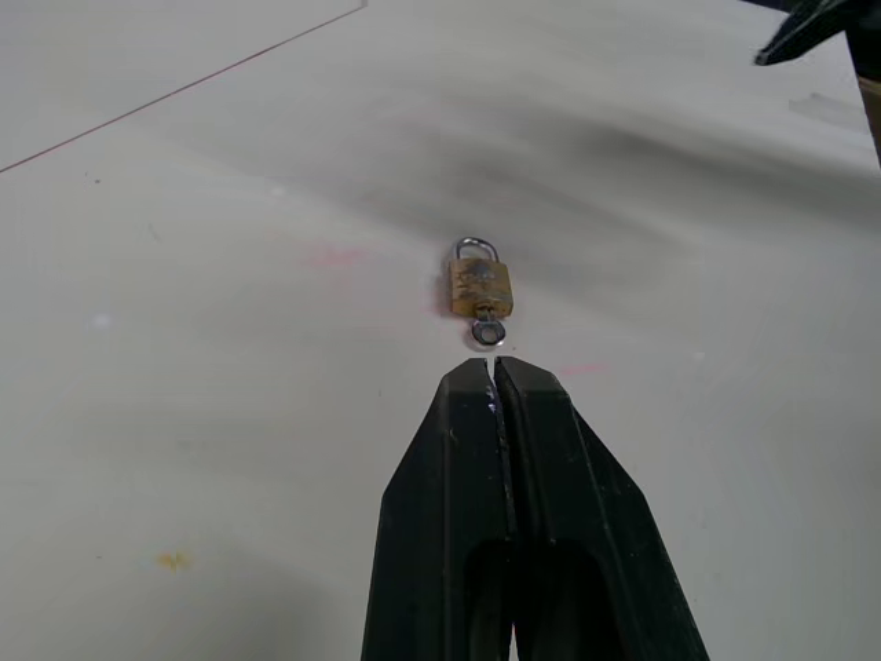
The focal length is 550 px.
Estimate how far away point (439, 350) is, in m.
0.18
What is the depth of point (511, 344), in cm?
18.9
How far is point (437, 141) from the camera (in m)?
0.28
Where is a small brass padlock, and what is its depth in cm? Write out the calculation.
Pixel: (482, 296)
Opposite edges: (450, 291), (511, 291)
Size in pixels = 511 − 450 = 61 px
True size ≈ 2.2 cm
Distance from the camera = focal length × true size ÷ size in pixels = 550 × 2.2 ÷ 61 = 19.8 cm
